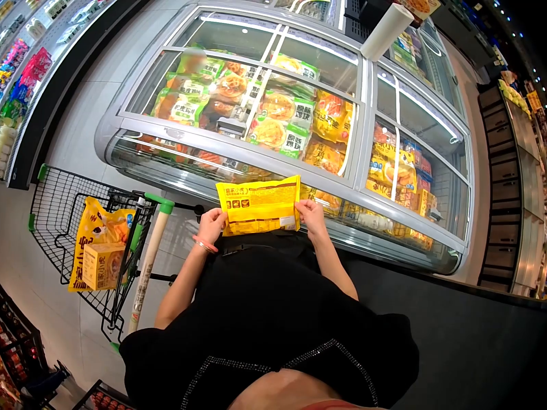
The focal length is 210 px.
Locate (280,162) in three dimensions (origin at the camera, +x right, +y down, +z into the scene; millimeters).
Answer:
(21, -117, 572)

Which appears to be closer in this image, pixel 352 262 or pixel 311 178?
pixel 311 178

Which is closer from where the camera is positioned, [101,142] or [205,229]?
[205,229]

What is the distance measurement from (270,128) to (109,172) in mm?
1318

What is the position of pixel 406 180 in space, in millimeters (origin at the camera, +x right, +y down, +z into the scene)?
(717, -127, 959)

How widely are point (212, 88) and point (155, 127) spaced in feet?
9.147

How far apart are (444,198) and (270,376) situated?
4.534 ft

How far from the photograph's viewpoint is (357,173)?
604mm

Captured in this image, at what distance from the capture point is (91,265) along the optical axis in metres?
0.429

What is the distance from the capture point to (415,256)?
83.2 cm

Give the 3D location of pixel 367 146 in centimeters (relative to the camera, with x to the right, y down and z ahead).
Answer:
(30.9, -18.7, 61.7)

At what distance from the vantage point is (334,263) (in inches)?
18.37

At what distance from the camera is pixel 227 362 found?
0.519 feet

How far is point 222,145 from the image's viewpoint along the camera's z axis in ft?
1.762

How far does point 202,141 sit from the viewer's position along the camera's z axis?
1.729 feet

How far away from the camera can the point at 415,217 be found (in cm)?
62.4

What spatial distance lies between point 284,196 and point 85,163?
1781 mm

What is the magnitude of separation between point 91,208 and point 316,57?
1.373 metres

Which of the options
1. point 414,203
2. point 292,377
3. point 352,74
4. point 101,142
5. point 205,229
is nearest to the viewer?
point 292,377

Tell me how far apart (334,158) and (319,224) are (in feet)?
2.095

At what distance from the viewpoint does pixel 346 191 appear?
1.956ft

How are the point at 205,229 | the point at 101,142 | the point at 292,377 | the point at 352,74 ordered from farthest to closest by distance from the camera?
the point at 352,74
the point at 101,142
the point at 205,229
the point at 292,377

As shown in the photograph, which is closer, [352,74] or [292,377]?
[292,377]
